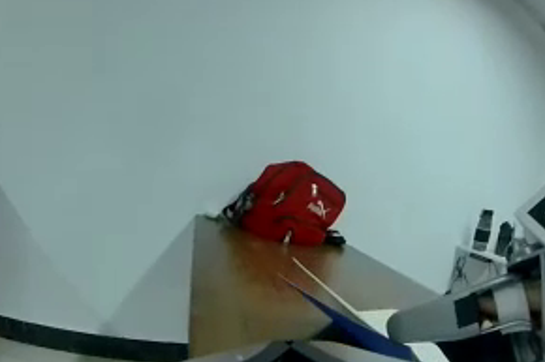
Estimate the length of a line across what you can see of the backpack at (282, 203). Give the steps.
Physical size ≈ 42.1 cm
Opposite edges: (232, 203), (344, 203)
Size in pixels = 344 − 232 = 112 px
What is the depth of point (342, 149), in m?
1.234
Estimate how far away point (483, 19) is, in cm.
138.6
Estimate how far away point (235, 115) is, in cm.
108.7
